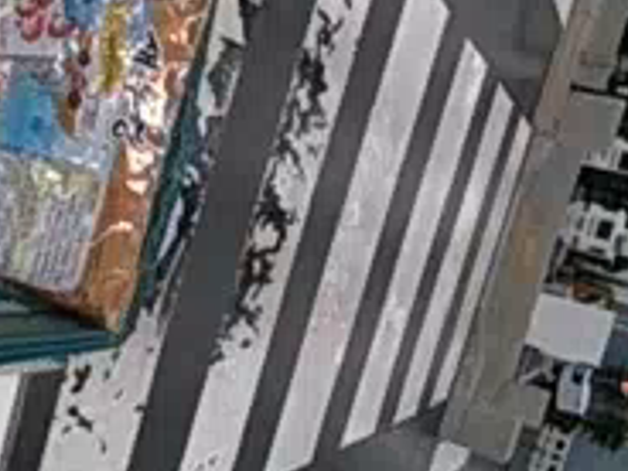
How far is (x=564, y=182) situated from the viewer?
736.7 centimetres

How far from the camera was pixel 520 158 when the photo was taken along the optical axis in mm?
6073

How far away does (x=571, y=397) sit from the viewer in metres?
12.96

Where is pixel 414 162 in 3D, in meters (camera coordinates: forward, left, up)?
(3.755, -0.472, 0.359)

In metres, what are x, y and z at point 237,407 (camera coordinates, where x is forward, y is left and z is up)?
(2.718, 0.289, -0.636)

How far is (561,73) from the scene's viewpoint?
610.0cm

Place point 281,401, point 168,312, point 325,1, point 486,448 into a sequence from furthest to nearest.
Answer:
point 486,448, point 281,401, point 325,1, point 168,312

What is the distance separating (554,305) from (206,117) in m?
6.92

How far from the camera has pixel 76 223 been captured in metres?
0.33

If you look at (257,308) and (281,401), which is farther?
(281,401)

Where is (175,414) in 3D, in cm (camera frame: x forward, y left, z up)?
(232.8, 44.4, -57.4)

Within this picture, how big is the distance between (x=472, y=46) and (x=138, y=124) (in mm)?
3923

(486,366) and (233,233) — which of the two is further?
(486,366)

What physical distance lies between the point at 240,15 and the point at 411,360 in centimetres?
319.4

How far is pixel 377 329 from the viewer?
3.98 m

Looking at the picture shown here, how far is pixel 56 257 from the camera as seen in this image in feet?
1.09

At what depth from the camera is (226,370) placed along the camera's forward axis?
255.3cm

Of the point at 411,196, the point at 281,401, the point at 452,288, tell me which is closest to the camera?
the point at 281,401

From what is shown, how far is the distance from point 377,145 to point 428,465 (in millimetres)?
3966

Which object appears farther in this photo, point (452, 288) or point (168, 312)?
point (452, 288)

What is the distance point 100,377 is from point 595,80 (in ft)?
18.60

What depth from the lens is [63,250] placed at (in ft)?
1.09

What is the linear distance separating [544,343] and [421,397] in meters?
3.50
